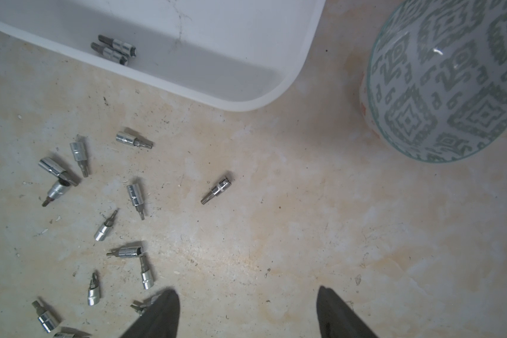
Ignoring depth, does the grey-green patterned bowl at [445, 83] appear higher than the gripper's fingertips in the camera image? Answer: yes
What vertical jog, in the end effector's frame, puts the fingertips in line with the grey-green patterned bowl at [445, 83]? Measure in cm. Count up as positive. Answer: 7.9
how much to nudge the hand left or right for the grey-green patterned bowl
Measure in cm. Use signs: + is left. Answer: -17.8
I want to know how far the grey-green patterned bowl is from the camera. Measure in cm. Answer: 18.2
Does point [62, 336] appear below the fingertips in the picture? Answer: yes
